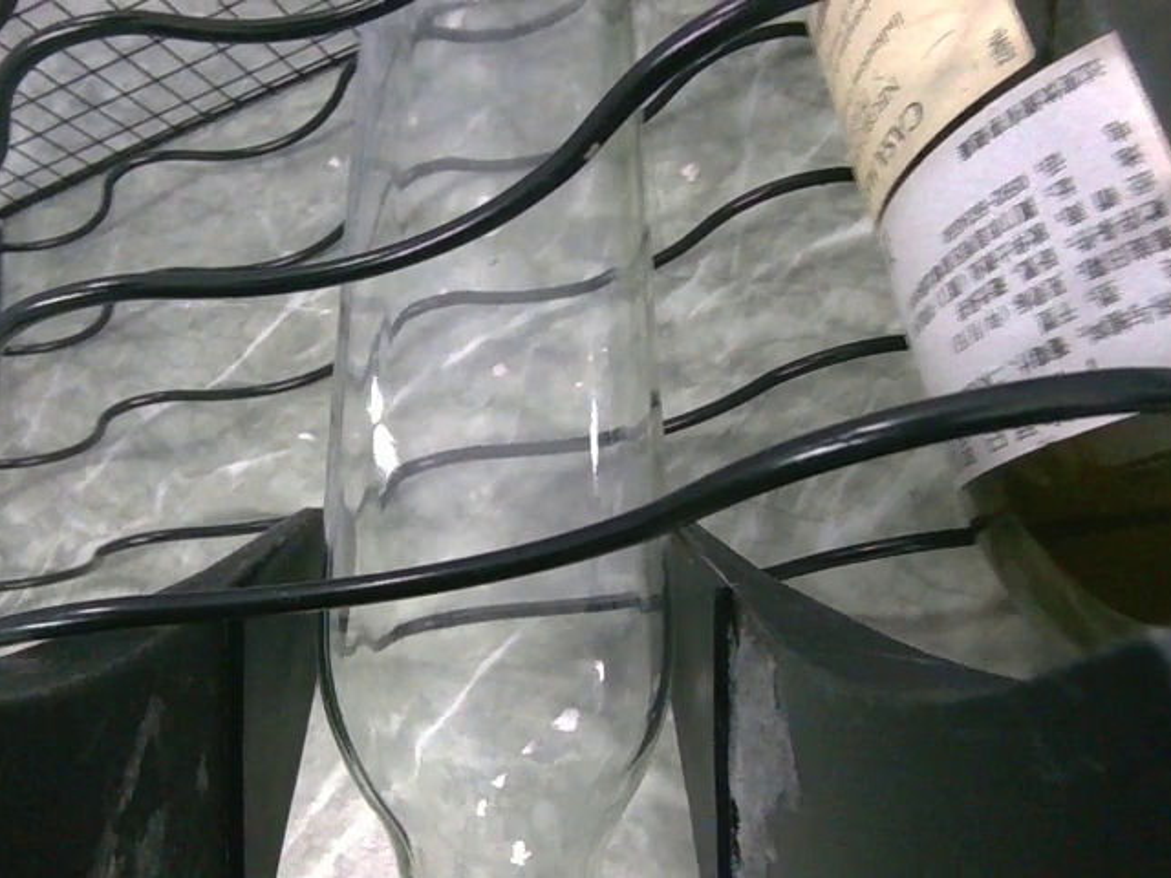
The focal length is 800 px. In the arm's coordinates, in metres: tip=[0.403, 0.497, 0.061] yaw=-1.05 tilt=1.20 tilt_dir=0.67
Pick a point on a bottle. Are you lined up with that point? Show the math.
Bottle: at (1067, 123)
Where the gripper would land if lowered straight down: (494, 535)
Gap right in the picture ≈ 0.093 m
Gap up in the picture ≈ 0.039 m
Picture right, in the arm's axes = (cos(yaw), sin(yaw)) = (cos(-1.05), sin(-1.05)) = (0.498, -0.867)
Picture up, in the arm's axes = (-sin(yaw), cos(yaw)) = (0.867, 0.498)
Move = gap right × picture right + gap up × picture up = 0.093 × (0.498, -0.867) + 0.039 × (0.867, 0.498) = (0.080, -0.061) m
New position = tip + move = (0.403, 0.497) + (0.080, -0.061) = (0.483, 0.436) m
Distance to move = √(0.080² + (-0.061)²) = 0.101 m
Lined up (within 0.02 m)? 0.101 ≥ 0.02, so no
